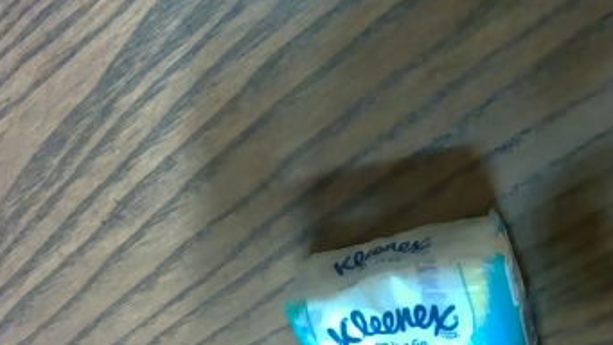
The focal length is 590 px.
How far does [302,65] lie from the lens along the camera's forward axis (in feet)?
0.46

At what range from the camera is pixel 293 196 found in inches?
6.03

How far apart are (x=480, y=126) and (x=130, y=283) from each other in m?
0.11

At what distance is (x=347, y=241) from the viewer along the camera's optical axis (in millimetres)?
154

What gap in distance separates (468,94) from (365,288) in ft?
0.17

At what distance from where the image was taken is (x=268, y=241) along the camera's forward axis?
0.16 metres

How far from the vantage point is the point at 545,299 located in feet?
0.48

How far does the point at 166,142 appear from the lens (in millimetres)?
156

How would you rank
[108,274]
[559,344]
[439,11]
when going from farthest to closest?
[108,274]
[559,344]
[439,11]

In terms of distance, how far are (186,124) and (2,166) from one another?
5.8 cm

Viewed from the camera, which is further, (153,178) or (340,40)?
(153,178)

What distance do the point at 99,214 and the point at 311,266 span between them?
66mm

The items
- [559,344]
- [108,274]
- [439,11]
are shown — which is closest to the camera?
[439,11]

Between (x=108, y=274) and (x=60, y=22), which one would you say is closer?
(x=60, y=22)

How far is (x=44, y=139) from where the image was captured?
165 millimetres

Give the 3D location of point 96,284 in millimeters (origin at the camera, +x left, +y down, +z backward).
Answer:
(62, 34, -179)

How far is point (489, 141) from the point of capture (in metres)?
0.14

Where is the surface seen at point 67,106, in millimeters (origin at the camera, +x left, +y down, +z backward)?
(62, -17, -160)

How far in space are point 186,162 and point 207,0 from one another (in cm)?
4.2

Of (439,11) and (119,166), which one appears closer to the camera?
(439,11)

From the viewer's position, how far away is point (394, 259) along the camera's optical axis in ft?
0.43

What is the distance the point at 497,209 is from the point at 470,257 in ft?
0.08

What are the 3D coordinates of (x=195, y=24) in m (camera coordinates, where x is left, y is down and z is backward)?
(0.026, -0.035, -0.143)
